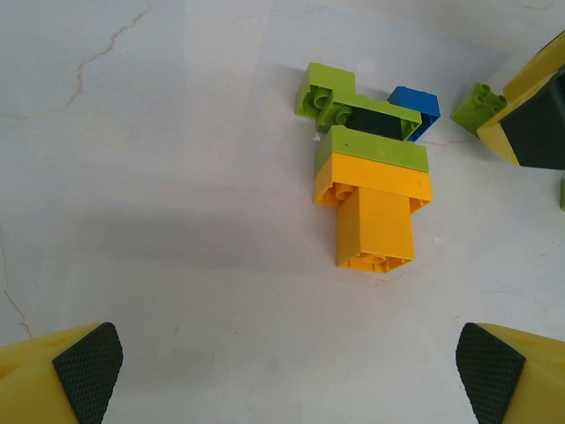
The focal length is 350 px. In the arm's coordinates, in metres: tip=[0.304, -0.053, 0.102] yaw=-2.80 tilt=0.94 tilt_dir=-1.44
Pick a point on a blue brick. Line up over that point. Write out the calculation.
Blue brick: pixel (407, 97)
Where the gripper would land: (239, 360)
Gap right in the image ≈ 0.099 m
Gap up in the image ≈ 0.162 m
Image right, in the arm's axes = (cos(yaw), sin(yaw)) = (cos(-2.80), sin(-2.80)) = (-0.942, -0.335)
Image up, in the arm's axes = (-sin(yaw), cos(yaw)) = (0.335, -0.942)
Move = gap right × image right + gap up × image up = 0.099 × (-0.942, -0.335) + 0.162 × (0.335, -0.942) = (-0.039, -0.186) m
Target = tip + move = (0.304, -0.053) + (-0.039, -0.186) = (0.265, -0.239) m
Length of the move = √((-0.039)² + (-0.186)²) = 0.190 m
Lined up to begin with (within 0.02 m)? 0.190 ≥ 0.02, so no
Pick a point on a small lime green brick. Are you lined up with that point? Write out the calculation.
Small lime green brick: pixel (479, 105)
Where the gripper would land: (239, 360)
Gap right in the image ≈ 0.174 m
Gap up in the image ≈ 0.182 m
Image right, in the arm's axes = (cos(yaw), sin(yaw)) = (cos(-2.80), sin(-2.80)) = (-0.942, -0.335)
Image up, in the arm's axes = (-sin(yaw), cos(yaw)) = (0.335, -0.942)
Move = gap right × image right + gap up × image up = 0.174 × (-0.942, -0.335) + 0.182 × (0.335, -0.942) = (-0.103, -0.230) m
Target = tip + move = (0.304, -0.053) + (-0.103, -0.230) = (0.201, -0.283) m
Length of the move = √((-0.103)² + (-0.230)²) = 0.252 m
Lined up (within 0.02 m)? 0.252 ≥ 0.02, so no
